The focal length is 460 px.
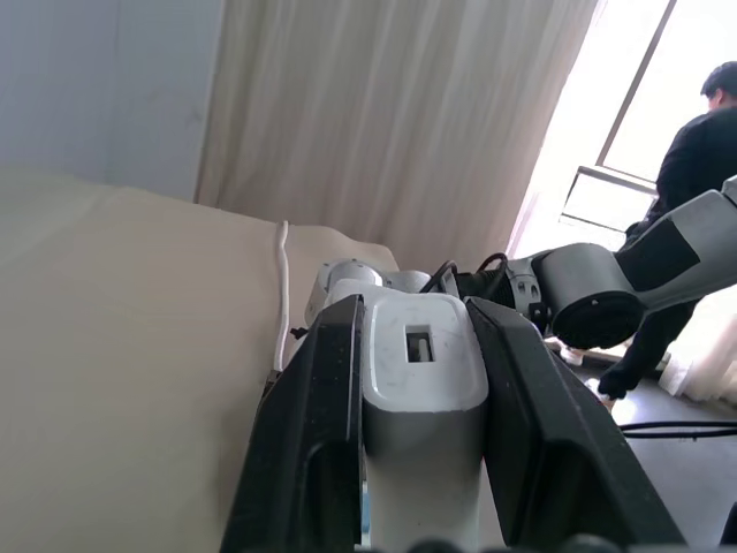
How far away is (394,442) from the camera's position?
74mm

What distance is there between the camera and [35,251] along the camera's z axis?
43.2cm

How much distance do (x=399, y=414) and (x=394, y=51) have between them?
1.445 metres

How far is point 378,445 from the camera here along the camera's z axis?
0.076 meters

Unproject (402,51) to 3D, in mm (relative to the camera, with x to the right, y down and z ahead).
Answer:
(103, -680, 1341)

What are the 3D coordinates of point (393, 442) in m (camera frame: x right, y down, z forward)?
(0.004, 0.027, 0.074)

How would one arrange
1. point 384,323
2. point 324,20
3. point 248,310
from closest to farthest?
point 384,323, point 248,310, point 324,20

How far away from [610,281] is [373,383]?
0.974 feet

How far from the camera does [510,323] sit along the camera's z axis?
0.269ft

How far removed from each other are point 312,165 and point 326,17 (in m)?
0.422

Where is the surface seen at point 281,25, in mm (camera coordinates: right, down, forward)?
(-243, -718, 1270)

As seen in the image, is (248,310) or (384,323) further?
(248,310)

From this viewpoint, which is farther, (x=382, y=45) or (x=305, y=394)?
(x=382, y=45)

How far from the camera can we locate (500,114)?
144.4cm

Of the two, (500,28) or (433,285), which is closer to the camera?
(433,285)

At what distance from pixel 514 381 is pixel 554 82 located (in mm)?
1594

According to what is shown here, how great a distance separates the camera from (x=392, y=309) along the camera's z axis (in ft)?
0.302

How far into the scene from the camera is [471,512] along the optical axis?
8.8cm

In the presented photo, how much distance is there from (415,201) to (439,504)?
147.1 centimetres

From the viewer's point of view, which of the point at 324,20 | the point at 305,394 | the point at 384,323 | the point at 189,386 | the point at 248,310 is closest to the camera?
the point at 305,394

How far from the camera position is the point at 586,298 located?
1.033 feet

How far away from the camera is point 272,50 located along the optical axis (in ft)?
4.242

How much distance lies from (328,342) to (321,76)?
1402 millimetres
